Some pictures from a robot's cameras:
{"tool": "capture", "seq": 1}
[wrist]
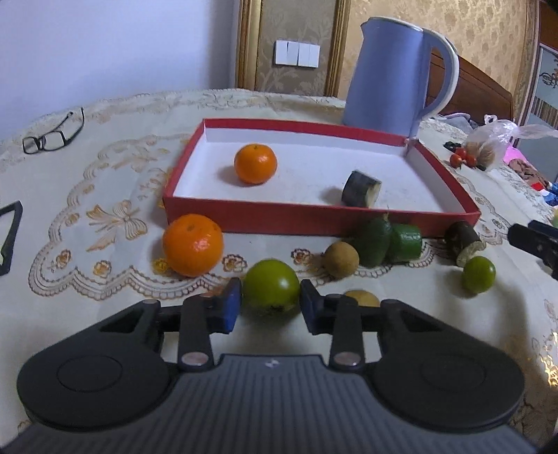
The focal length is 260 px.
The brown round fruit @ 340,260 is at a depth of 17.4 cm.
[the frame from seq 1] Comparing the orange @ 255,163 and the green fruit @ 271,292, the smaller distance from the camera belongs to the green fruit.
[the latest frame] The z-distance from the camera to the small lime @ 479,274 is 16.6 cm.
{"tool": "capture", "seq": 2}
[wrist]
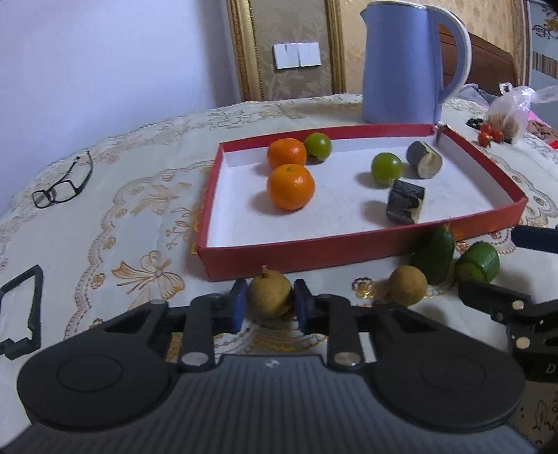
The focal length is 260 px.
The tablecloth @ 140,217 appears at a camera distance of 26.0 cm.
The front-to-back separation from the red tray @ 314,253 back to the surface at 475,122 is 25.1 cm.
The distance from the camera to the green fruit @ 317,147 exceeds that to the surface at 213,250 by 12.5 cm.
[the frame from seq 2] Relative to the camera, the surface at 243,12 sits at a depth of 60.7 cm.
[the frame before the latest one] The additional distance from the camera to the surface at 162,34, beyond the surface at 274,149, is 32.9 cm.
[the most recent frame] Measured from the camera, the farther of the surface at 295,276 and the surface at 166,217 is the surface at 166,217.
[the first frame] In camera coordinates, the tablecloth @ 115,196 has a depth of 23.4 cm.
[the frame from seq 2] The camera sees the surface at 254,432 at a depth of 3.9 cm.
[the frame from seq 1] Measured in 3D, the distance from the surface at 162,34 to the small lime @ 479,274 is 100.6 cm.
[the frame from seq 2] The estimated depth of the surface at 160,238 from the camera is 22.9 cm.
